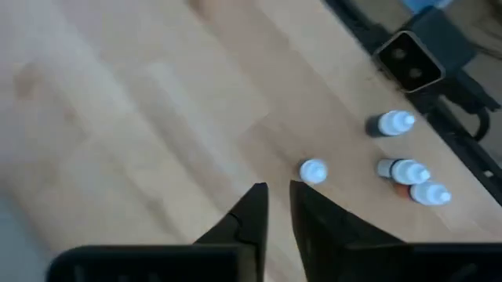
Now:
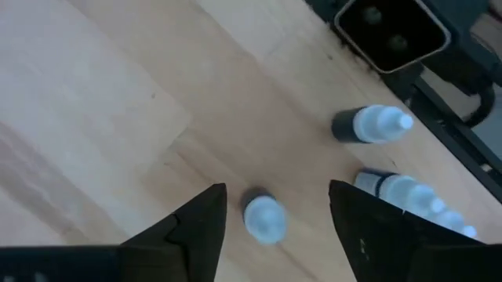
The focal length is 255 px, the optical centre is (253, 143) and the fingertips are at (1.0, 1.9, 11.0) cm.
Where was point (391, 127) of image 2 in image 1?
[401, 124]
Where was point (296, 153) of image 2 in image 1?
[339, 140]
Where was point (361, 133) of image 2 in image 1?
[382, 129]
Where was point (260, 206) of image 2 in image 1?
[311, 165]
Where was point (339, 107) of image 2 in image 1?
[373, 112]
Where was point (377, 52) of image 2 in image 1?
[402, 77]
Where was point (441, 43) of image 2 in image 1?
[439, 75]
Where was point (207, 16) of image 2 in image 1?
[290, 43]
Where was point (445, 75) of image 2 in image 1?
[452, 99]
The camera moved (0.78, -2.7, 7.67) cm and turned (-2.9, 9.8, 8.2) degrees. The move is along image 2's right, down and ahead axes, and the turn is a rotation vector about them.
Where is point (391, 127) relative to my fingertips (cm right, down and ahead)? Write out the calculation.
In image 1: (401, 124)
Lens distortion: small
With the camera's turn undone = (401, 124) rotated by (2.9, -9.8, -8.2) degrees = (344, 96)
Shift in x = 344 - 391 = -47 px
Pixels from centre = 344 - 253 = 91 px
Depth = (focal length * move right - pixels from centre * move ahead) / shift = (255 * 0.78 - 91 * 7.67) / (-47) = (198.9 - 697.97) / (-47) = -499.07 / (-47) = 10.6 cm
Right of the camera = (x - centre x) * depth / focal length = (391 - 253) * 10.6 / 255 = 5.7 cm
Down from the camera = (y - centre y) * depth / focal length = (127 - 143) * 10.6 / 255 = -0.7 cm
Offset = (right, down, depth) - fingertips = (5.7, -0.7, 10.6) - (1.0, 1.9, 11.0) = (4.7, -2.6, -0.4) cm
Between the fingers? no
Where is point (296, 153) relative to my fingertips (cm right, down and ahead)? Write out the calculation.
In image 1: (339, 140)
Lens distortion: small
With the camera's turn undone = (339, 140) rotated by (2.9, -9.8, -8.2) degrees = (291, 119)
Shift in y = 119 - 153 = -34 px
Pixels from centre = 119 - 143 = -24 px
Depth = (focal length * move down - pixels from centre * move ahead) / shift = (255 * (-2.7) - (-24) * 7.67) / (-34) = (-688.5 - (-184.08)) / (-34) = -504.42 / (-34) = 14.8 cm
Right of the camera = (x - centre x) * depth / focal length = (296 - 253) * 14.8 / 255 = 2.5 cm
Down from the camera = (y - centre y) * depth / focal length = (153 - 143) * 14.8 / 255 = 0.6 cm
Offset = (right, down, depth) - fingertips = (2.5, 0.6, 14.8) - (1.0, 1.9, 11.0) = (1.5, -1.3, 3.8) cm
Between the fingers? no
